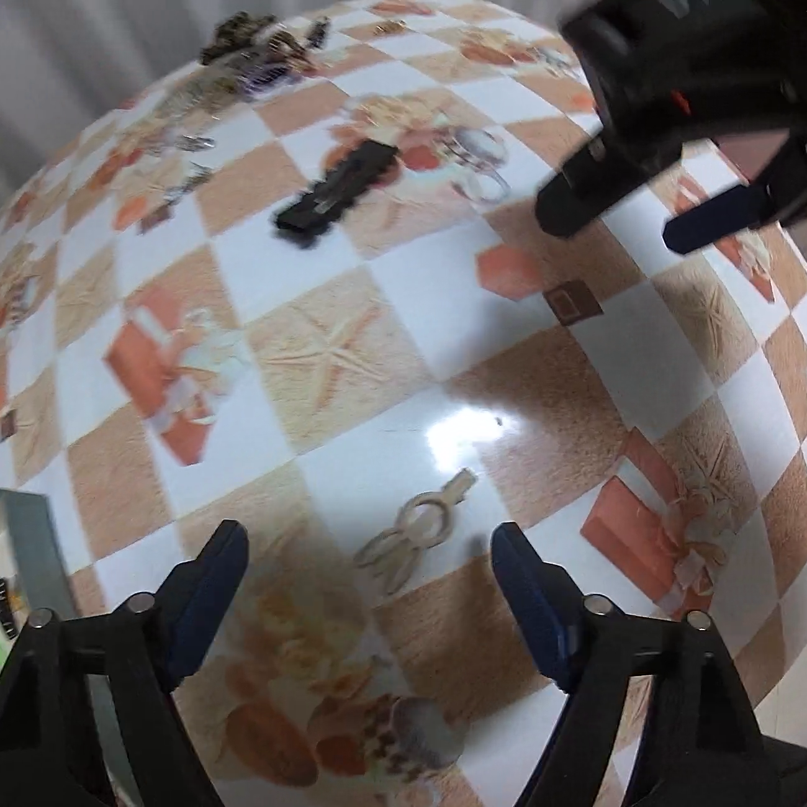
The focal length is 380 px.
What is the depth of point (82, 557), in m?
0.153
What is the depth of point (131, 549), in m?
0.151
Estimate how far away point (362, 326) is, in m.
0.159
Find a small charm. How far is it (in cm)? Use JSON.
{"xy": [392, 556], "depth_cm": 13.8}
